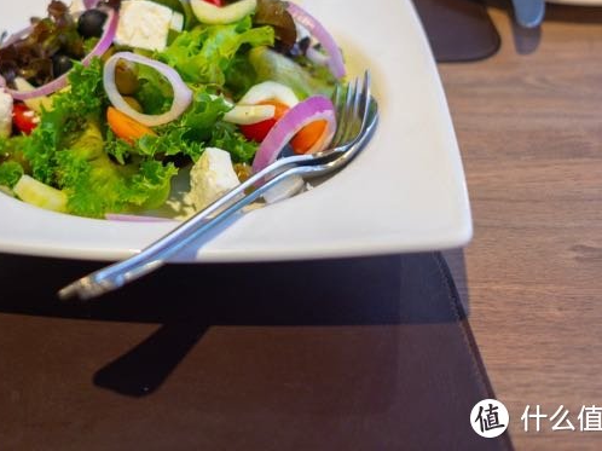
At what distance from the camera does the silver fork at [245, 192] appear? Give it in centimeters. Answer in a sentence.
The range from the camera to the silver fork at [245, 192] is 60.7 centimeters.
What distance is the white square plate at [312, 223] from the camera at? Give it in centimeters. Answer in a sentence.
Along the camera's viewing axis, the white square plate at [312, 223] is 59.1 centimeters out.
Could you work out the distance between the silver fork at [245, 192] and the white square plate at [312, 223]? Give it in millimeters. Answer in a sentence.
The straight-line distance between the silver fork at [245, 192] and the white square plate at [312, 223] is 34 millimeters.
